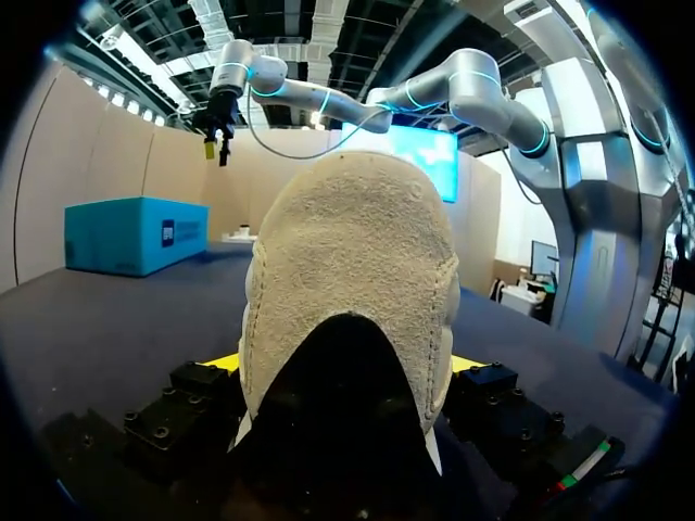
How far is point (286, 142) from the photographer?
2.156 m

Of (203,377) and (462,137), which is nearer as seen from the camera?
(203,377)

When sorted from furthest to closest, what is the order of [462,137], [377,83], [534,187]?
[377,83]
[462,137]
[534,187]

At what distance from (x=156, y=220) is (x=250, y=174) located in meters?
2.179

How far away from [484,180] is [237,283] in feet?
9.853

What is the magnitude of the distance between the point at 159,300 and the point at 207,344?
5.46 inches

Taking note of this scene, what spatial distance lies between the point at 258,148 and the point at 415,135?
63.91 inches

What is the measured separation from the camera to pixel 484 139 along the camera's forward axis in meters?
3.001

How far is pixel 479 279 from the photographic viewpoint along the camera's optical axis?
262.8 centimetres

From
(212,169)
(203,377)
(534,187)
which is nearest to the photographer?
(203,377)

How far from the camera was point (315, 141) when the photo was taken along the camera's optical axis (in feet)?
7.101

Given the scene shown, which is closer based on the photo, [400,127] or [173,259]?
[173,259]

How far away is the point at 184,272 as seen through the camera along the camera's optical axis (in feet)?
1.172

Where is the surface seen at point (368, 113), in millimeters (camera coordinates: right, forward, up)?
(75, 623, 493)

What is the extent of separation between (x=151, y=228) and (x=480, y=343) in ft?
1.729

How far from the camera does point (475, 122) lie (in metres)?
0.364

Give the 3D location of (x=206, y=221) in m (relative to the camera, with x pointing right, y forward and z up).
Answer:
(-0.426, 0.606, 0.135)

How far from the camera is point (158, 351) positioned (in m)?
0.129

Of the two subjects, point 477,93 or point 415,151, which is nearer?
point 477,93

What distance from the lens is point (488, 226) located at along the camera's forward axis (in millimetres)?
2517

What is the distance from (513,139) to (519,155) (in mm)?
114

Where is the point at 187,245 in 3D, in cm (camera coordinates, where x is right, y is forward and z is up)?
(-39.8, 47.8, 5.0)

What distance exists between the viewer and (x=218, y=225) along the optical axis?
7.345 ft
